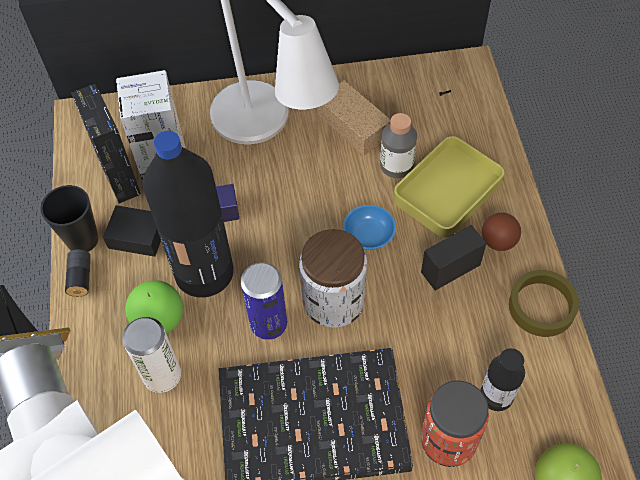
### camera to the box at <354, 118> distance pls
Roughly 1.35 m.

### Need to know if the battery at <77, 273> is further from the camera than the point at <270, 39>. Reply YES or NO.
NO

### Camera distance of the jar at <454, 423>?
Somewhere near 1.00 m.

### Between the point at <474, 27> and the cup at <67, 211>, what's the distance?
Straight line: 0.77 m.

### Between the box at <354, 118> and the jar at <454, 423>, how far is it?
Roughly 0.54 m.

